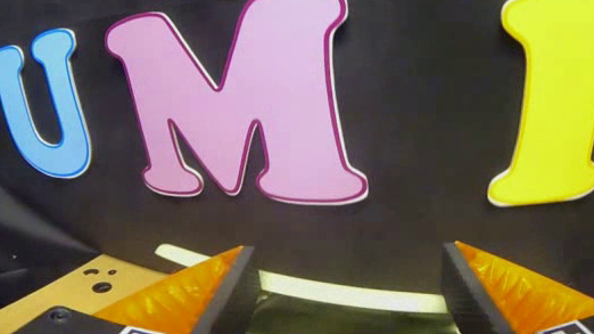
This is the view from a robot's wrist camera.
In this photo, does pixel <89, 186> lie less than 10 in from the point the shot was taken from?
No.

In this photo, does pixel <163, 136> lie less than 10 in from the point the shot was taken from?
No.

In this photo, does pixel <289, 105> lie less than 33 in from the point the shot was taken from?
Yes.

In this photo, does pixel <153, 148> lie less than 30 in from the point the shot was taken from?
Yes.

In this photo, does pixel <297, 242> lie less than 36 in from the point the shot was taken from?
Yes.

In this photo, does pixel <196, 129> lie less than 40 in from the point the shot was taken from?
Yes.

